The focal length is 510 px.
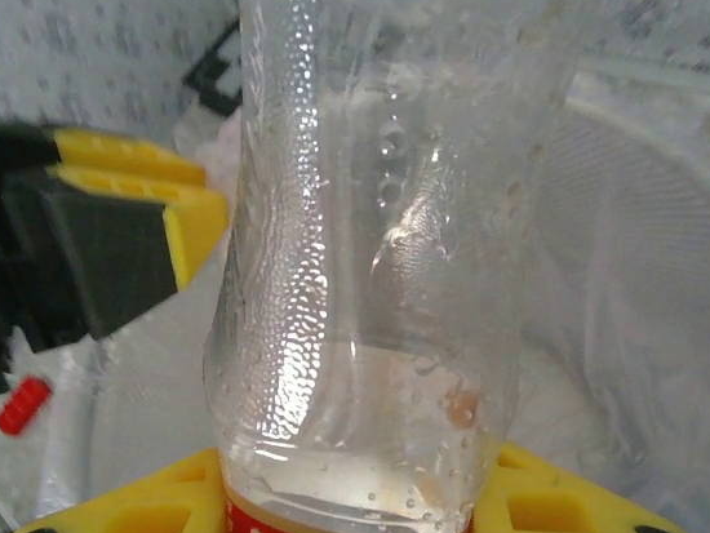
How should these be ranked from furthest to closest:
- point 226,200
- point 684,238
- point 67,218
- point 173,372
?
point 173,372
point 684,238
point 226,200
point 67,218

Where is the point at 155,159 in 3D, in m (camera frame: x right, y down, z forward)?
(-0.083, -0.045, 0.209)

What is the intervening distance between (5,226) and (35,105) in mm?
547

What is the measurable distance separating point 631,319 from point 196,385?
41.3 cm

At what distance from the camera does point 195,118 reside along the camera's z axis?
695 mm

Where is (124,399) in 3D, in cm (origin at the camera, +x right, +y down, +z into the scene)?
(-25.4, 14.7, 54.0)

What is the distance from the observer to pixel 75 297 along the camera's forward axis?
0.563 ft

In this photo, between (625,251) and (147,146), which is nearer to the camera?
(147,146)

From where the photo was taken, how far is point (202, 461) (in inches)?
3.18

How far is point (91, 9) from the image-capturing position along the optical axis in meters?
0.608

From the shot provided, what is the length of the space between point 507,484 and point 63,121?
71.2 centimetres

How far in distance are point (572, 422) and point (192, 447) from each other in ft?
1.150

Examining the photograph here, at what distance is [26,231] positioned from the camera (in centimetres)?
15.7

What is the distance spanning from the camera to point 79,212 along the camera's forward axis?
0.156 meters

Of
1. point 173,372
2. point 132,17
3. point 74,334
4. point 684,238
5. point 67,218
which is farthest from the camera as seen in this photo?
point 132,17

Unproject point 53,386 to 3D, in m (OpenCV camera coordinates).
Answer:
(-0.359, 0.143, 0.580)

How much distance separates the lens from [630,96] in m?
0.494

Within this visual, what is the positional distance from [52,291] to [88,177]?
0.041 m

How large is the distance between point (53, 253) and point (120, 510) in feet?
0.413

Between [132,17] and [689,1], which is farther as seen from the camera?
[132,17]

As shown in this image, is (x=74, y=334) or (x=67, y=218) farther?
(x=74, y=334)

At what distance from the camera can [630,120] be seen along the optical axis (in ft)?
1.587

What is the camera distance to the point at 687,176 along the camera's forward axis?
44.5 cm
